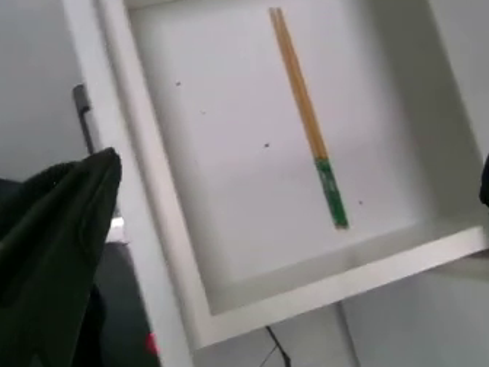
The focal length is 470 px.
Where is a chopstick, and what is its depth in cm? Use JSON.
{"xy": [291, 61], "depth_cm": 48.1}
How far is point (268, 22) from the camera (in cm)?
48.5
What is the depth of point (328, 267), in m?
0.411
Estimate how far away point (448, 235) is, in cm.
35.6
